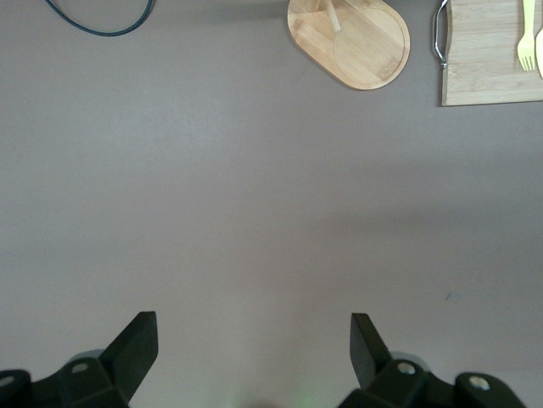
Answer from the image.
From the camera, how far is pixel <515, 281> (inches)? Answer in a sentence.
The camera is 24.8 inches from pixel <515, 281>.
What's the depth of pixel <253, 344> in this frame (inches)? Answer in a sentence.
Pixel <253, 344> sits about 26.4 inches away.
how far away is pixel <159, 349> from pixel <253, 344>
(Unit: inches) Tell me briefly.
7.7 inches
